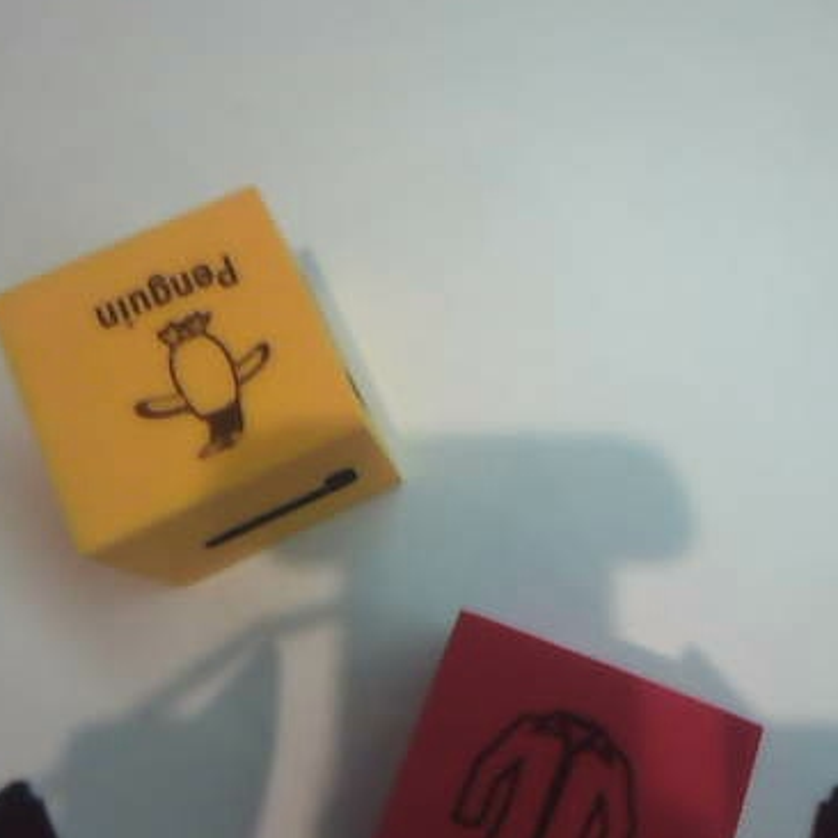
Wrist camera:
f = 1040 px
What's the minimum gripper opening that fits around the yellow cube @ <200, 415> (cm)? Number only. 5.0
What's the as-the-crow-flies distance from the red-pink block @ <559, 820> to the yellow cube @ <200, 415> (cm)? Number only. 8.7
